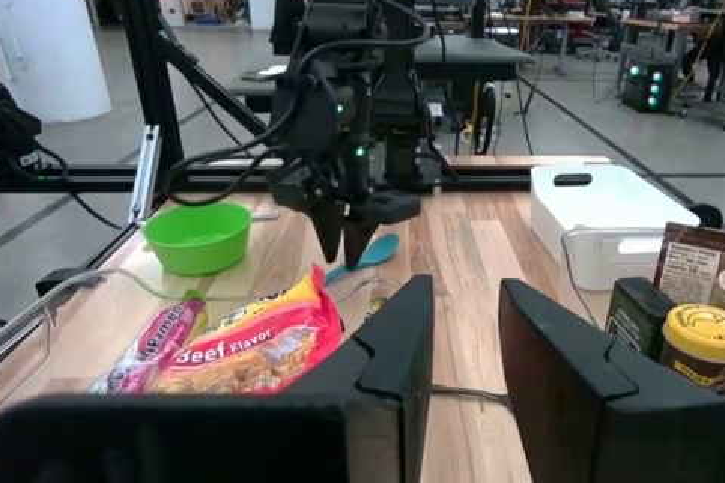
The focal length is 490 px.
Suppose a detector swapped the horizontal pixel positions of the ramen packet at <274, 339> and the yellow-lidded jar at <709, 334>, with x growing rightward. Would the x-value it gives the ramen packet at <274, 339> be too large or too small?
too large
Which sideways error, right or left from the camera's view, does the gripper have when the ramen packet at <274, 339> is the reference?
right
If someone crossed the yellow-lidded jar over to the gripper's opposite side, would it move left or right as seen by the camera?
left
